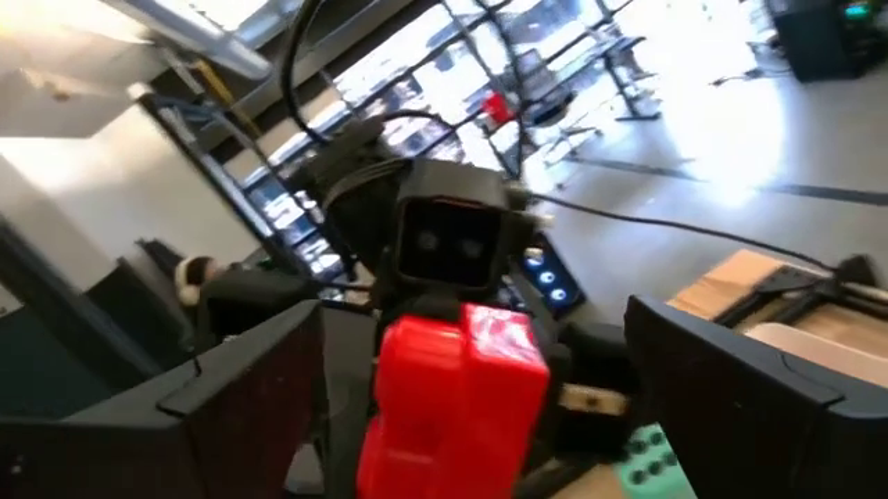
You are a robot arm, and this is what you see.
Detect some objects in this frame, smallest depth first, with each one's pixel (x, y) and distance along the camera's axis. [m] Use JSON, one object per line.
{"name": "red object", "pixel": [461, 404], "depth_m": 0.103}
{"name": "desk", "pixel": [734, 277], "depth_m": 0.714}
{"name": "black computer case", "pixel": [819, 42], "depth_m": 2.790}
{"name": "red object", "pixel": [494, 104], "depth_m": 4.052}

